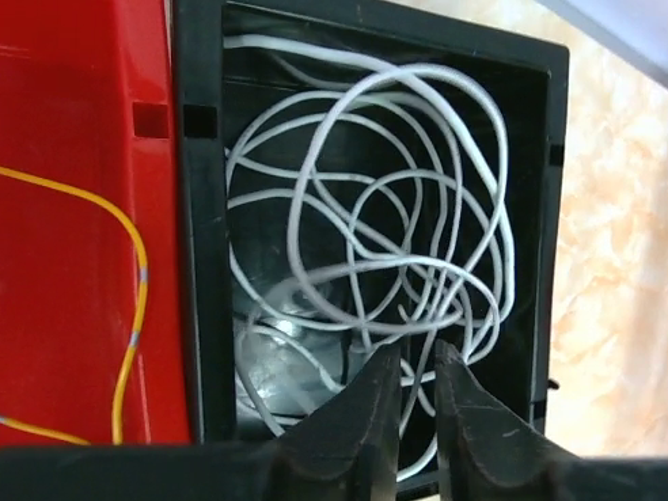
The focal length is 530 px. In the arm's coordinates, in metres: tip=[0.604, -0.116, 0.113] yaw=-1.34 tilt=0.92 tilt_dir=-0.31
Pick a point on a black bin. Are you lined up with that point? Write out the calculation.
Black bin: at (217, 2)
Going straight down, the gripper lands at: (308, 316)
Gap right in the picture ≈ -0.050 m
Gap up in the picture ≈ 0.085 m
Picture right, in the arm's axes = (cos(yaw), sin(yaw)) = (cos(-1.34), sin(-1.34)) = (0.229, -0.973)
Picture up, in the arm's axes = (-sin(yaw), cos(yaw)) = (0.973, 0.229)
Move = gap right * picture right + gap up * picture up = -0.050 * (0.229, -0.973) + 0.085 * (0.973, 0.229) = (0.071, 0.068) m
New position = tip + move = (0.604, -0.116) + (0.071, 0.068) = (0.675, -0.048) m
Distance to move = sqrt(0.071^2 + 0.068^2) = 0.098 m
Lined up (within 0.02 m)? 0.098 >= 0.02, so no
